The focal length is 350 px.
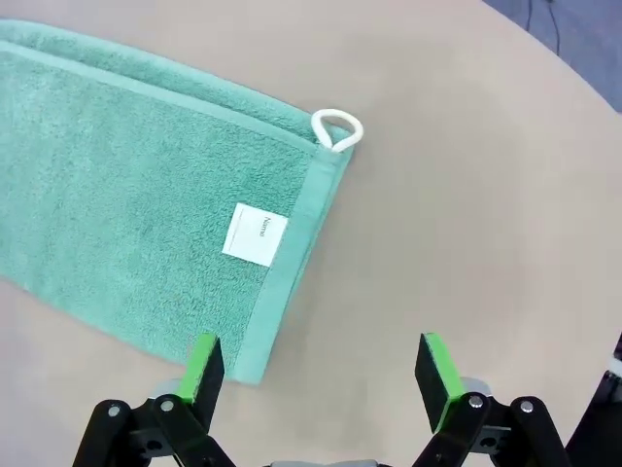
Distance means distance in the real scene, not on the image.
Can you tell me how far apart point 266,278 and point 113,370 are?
139mm

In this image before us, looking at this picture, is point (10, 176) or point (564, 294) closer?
point (10, 176)

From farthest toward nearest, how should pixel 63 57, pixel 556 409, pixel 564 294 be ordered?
pixel 556 409, pixel 564 294, pixel 63 57

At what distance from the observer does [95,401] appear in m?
0.22

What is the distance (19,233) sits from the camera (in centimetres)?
19.7

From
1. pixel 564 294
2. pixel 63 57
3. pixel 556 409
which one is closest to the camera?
pixel 63 57

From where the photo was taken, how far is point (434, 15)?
0.22 metres

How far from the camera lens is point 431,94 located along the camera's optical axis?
225 mm

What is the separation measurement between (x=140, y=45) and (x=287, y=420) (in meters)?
0.29

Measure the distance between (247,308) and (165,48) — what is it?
0.601 ft

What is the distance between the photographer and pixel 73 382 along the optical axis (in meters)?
0.22

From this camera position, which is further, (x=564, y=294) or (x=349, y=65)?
(x=564, y=294)

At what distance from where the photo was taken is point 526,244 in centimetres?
25.4

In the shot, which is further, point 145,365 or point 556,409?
point 556,409

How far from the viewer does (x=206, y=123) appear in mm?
207

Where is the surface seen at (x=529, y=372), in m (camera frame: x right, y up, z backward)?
(0.207, -0.127, -0.277)

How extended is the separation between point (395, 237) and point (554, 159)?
0.544 feet

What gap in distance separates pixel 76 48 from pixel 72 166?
0.288 ft

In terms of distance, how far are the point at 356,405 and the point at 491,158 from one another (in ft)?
0.70

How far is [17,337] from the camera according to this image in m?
0.21

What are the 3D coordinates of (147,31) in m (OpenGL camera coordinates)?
(-0.112, 0.140, -0.192)

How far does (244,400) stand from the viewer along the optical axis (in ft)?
0.78

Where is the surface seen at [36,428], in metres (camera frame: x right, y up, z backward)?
(-0.256, -0.175, -0.219)
